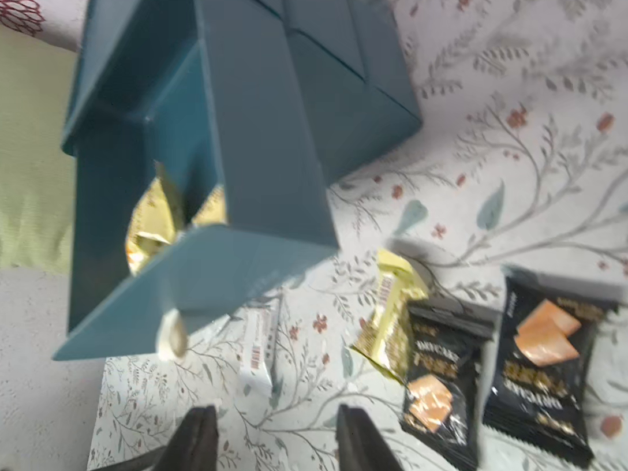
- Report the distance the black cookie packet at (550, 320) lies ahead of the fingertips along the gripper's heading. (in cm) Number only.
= 10.2
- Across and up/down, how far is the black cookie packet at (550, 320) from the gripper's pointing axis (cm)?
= right by 14.9; down by 5.6
